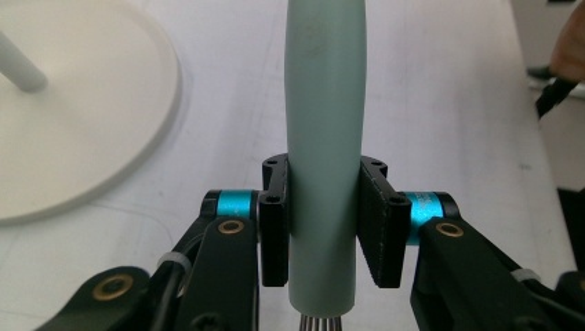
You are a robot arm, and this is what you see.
In three-dimensional space, how far apart are point <479, 244> and point <98, 157>, in centimetres?
21.7cm
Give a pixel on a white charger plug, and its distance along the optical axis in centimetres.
There isn't a white charger plug in this view.
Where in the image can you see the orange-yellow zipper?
The camera can't see the orange-yellow zipper from here.
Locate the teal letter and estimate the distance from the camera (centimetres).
I don't see a teal letter.
